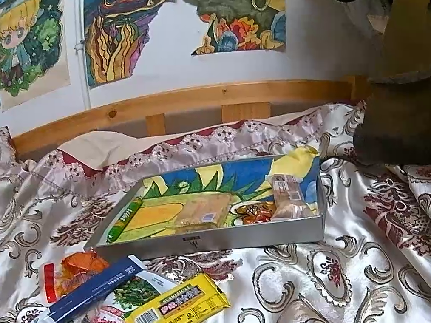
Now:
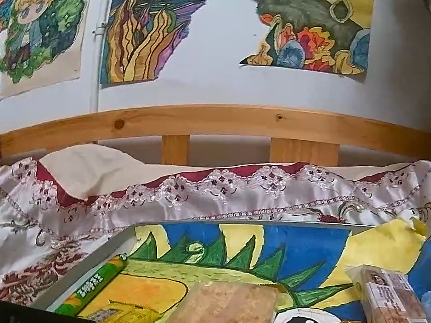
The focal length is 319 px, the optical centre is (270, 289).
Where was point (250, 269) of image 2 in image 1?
[217, 189]
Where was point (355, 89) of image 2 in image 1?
[278, 58]
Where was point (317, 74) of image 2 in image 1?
[249, 52]
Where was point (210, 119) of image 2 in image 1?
[177, 100]
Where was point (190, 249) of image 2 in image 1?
[180, 186]
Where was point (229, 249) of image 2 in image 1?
[203, 181]
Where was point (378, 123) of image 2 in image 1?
[297, 81]
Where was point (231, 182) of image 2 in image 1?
[198, 141]
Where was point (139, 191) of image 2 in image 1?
[139, 157]
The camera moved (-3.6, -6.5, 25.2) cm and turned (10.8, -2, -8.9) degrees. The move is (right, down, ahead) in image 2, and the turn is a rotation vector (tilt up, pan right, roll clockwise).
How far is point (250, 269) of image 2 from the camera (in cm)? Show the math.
Match in image 1: (217, 189)
Lens distortion: too large to triangulate
Estimated depth ≈ 33.6 cm
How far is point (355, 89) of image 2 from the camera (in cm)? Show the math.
Match in image 1: (278, 58)
Lens distortion: too large to triangulate
Estimated depth ≈ 50.8 cm
